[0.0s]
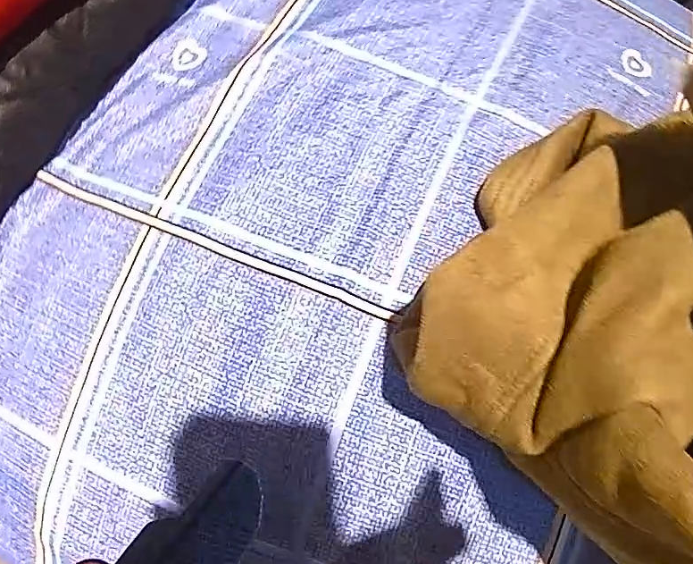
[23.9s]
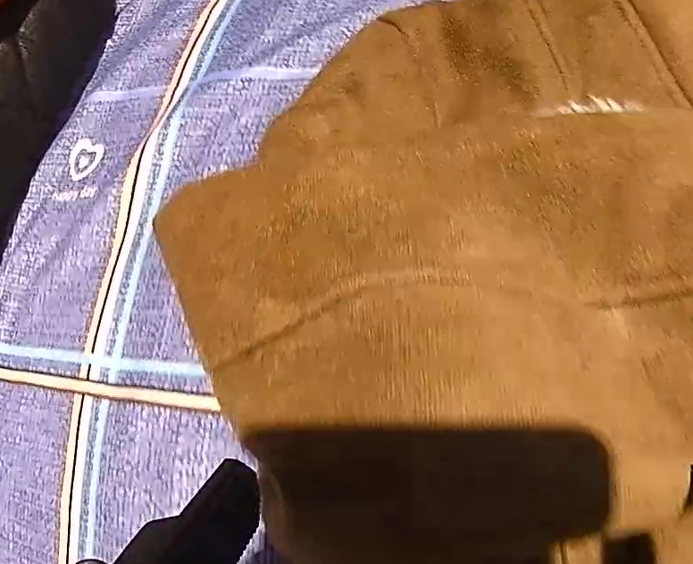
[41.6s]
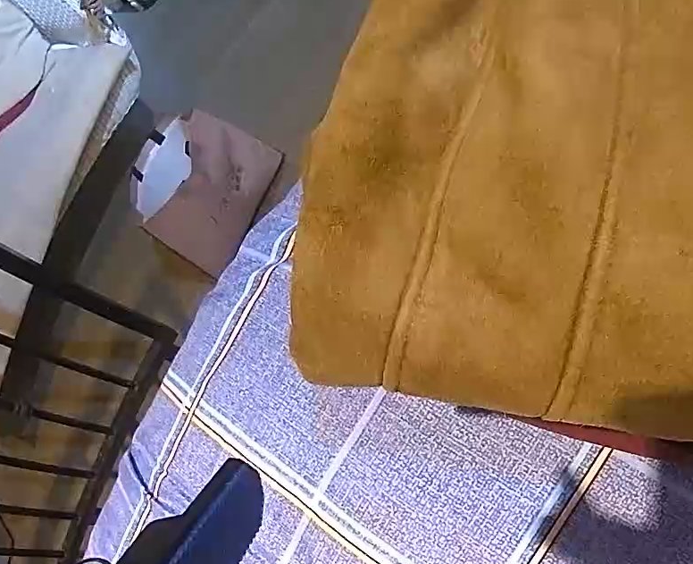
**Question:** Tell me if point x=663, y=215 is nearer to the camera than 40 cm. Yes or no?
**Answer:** yes

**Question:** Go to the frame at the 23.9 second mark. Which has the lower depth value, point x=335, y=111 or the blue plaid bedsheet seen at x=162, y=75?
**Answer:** point x=335, y=111

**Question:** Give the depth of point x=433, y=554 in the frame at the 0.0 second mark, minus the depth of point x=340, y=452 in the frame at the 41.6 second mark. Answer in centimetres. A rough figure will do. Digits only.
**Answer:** -12

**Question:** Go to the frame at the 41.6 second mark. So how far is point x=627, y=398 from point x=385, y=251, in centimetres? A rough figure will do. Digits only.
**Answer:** 11

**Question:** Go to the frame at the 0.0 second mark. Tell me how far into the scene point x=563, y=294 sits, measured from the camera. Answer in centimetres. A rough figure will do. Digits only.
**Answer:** 24

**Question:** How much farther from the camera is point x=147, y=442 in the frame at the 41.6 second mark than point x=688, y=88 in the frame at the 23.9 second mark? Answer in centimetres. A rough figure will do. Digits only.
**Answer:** 34

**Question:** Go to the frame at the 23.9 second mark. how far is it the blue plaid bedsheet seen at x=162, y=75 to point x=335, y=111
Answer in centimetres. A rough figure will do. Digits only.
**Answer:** 15

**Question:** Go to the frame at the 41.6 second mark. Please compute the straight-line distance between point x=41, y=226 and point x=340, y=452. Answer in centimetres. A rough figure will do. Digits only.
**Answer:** 120

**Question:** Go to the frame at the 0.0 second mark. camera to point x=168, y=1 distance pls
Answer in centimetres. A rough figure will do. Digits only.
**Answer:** 38

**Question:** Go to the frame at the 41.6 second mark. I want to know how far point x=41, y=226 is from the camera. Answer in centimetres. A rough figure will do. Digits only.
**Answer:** 127

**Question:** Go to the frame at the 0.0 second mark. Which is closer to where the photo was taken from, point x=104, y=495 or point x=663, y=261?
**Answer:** point x=663, y=261

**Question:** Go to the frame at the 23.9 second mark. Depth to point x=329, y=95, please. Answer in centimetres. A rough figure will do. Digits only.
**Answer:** 23

